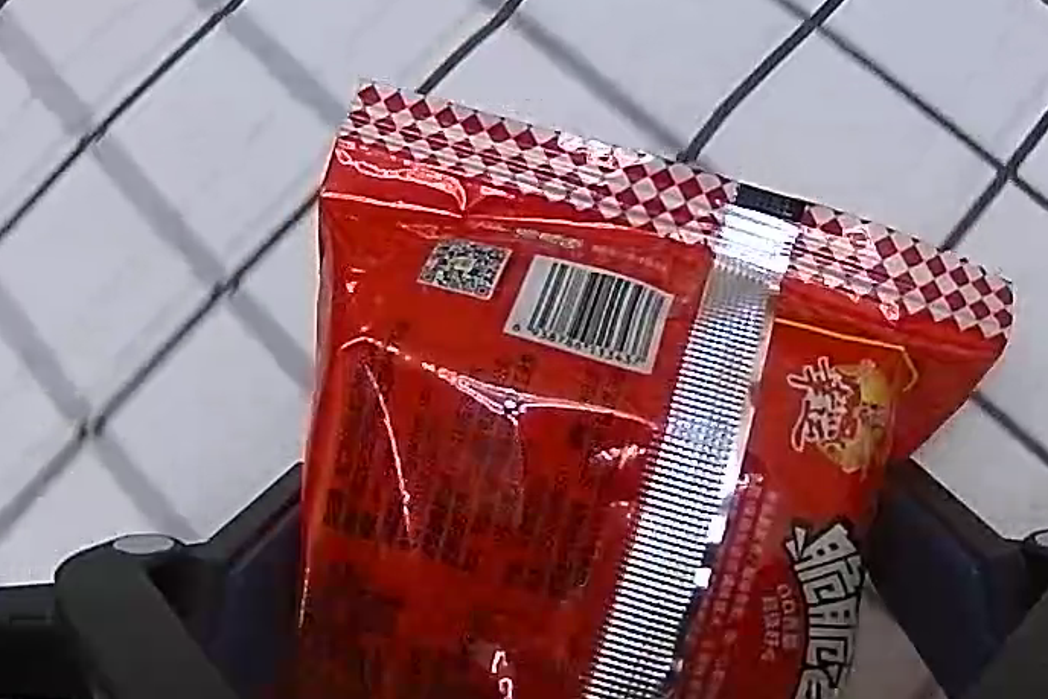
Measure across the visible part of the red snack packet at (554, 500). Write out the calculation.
True size ≈ 6.9 cm
Opposite edges: (308, 435), (860, 581)
Size in the image = sqrt((860 - 308)^2 + (581 - 435)^2) = 571 px
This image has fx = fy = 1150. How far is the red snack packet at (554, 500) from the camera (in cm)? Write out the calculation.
Depth = focal length * true size / size in the image = 1150 * 6.9 / 571 = 13.9 cm
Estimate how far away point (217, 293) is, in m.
0.20
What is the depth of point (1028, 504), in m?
0.18
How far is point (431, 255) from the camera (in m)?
0.14
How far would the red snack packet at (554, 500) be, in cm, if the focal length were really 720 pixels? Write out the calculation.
Depth = focal length * true size / size in the image = 720 * 6.9 / 571 = 8.7 cm
